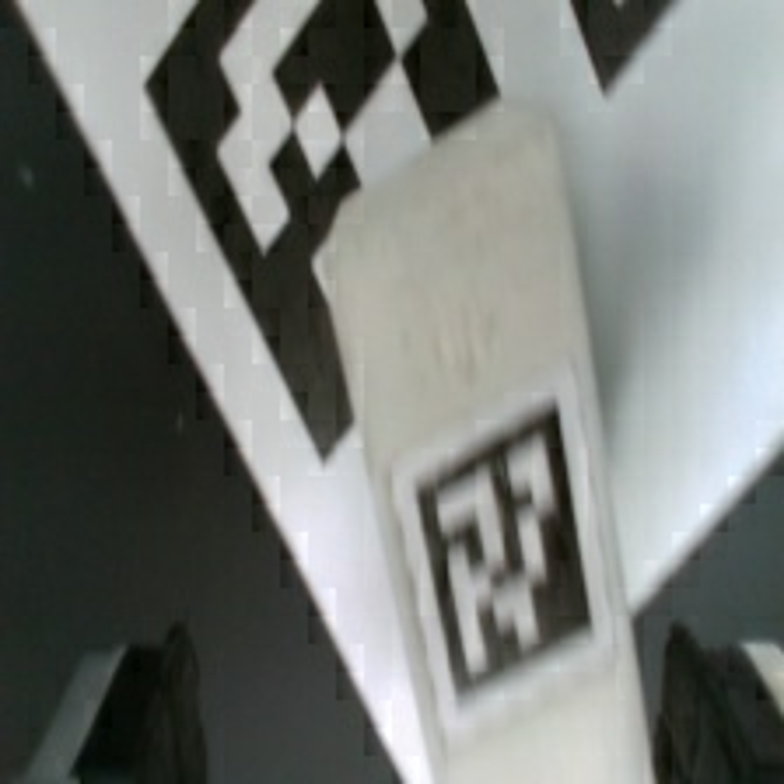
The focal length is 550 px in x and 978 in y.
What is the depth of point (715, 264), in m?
0.10
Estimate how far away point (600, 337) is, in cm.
10.3
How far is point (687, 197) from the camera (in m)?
0.10
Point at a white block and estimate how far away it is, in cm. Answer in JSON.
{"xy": [453, 281], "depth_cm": 7.2}
